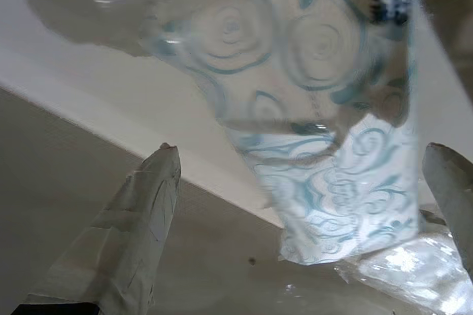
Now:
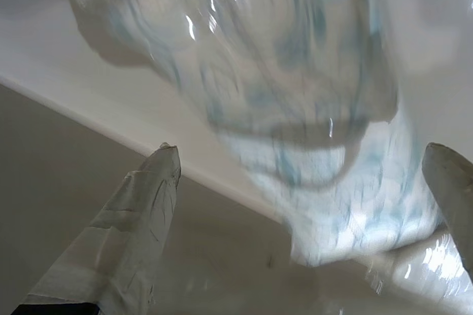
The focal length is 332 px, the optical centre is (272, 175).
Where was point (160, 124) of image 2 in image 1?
[149, 124]
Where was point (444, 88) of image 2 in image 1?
[430, 107]
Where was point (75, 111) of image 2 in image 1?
[48, 105]
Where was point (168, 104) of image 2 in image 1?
[162, 104]
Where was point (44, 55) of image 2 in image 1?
[16, 39]
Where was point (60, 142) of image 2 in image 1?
[29, 139]
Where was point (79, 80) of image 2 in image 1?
[58, 71]
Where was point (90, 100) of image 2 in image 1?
[69, 94]
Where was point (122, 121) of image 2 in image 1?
[104, 118]
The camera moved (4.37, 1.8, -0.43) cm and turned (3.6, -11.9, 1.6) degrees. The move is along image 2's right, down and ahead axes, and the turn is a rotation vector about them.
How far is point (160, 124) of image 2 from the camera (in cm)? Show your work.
Match in image 1: (149, 124)
Lens distortion: small
With the camera's turn undone = (149, 124) rotated by (-3.6, 11.9, -1.6) degrees = (222, 150)
Disparity in x = 222 − 160 = 62 px
Pixels from centre = 222 − 272 = -50 px
Depth = (focal length × move right − pixels from centre × move ahead) ÷ disparity = (332 × 4.37 − (-50) × (-0.43)) ÷ 62 = (1450.84 − 21.5) ÷ 62 = 1429.34 ÷ 62 = 23.1 cm
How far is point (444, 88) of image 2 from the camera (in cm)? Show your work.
Match in image 1: (430, 107)
Lens distortion: small
With the camera's turn undone = (430, 107) rotated by (-3.6, 11.9, -1.6) degrees = (521, 115)
Disparity in x = 521 − 444 = 77 px
Pixels from centre = 521 − 272 = 249 px
Depth = (focal length × move right − pixels from centre × move ahead) ÷ disparity = (332 × 4.37 − 249 × (-0.43)) ÷ 77 = (1450.84 − (-107.07)) ÷ 77 = 1557.91 ÷ 77 = 20.2 cm
